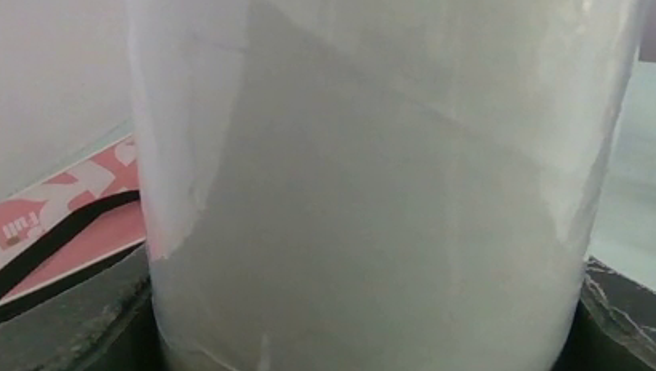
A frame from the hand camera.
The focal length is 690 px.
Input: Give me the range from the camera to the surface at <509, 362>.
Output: From the look of it, the surface at <509, 362> is 8.7 cm from the camera.
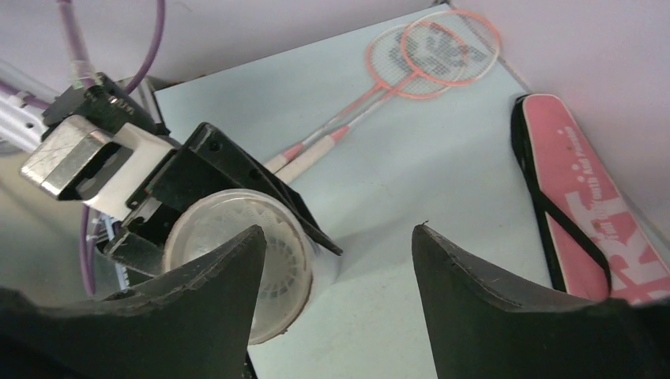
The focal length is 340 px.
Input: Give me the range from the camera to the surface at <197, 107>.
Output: From the look of it, the surface at <197, 107> is 65.3 cm from the camera.
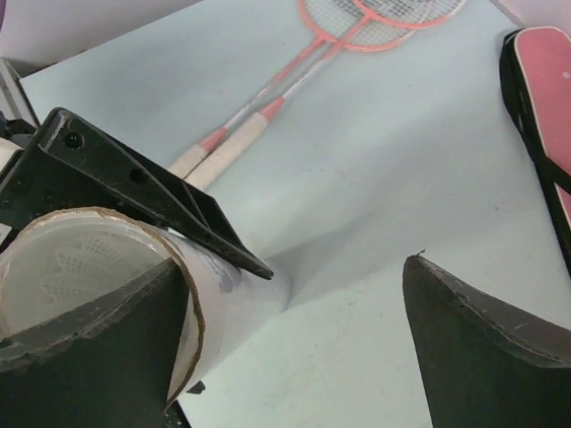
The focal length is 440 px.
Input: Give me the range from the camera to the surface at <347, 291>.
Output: From the look of it, the surface at <347, 291> is 52.2 cm from the camera.
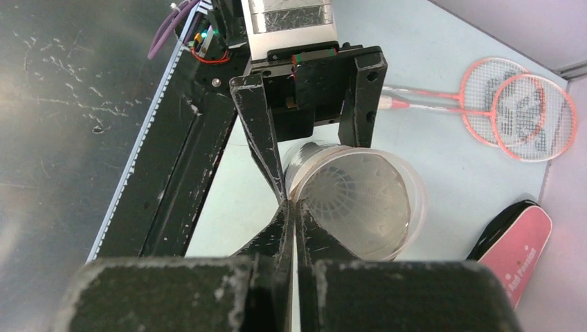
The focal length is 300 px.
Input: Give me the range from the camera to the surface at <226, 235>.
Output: From the look of it, the surface at <226, 235> is 51.3 cm from the camera.
